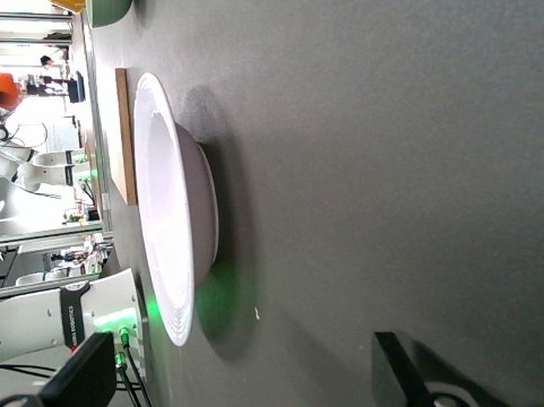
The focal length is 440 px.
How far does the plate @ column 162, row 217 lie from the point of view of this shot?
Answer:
~420 mm
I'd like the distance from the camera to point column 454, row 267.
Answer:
~125 mm
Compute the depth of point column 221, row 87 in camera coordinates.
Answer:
~283 mm
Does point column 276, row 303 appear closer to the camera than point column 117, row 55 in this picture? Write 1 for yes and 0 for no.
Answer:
1
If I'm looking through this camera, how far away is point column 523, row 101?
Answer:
~100 mm
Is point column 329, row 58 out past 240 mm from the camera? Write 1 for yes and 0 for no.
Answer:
0
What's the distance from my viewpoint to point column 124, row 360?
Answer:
~825 mm
